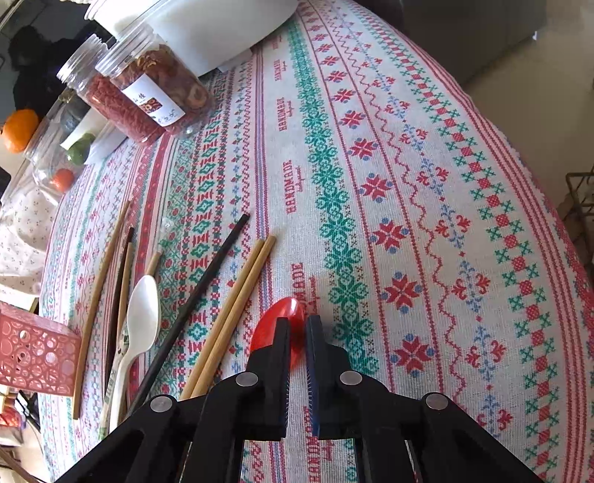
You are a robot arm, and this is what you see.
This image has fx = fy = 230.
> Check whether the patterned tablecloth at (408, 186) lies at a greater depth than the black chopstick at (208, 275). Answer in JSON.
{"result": false}
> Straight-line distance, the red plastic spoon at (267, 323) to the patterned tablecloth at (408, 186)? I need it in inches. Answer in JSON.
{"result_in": 3.8}
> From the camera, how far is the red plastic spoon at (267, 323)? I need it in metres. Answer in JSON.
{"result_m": 0.123}
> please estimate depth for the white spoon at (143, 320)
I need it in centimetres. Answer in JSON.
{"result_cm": 15.8}
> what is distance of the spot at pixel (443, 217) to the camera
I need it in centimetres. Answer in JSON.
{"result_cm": 11.7}
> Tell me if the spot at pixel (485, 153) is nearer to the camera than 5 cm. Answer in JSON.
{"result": false}
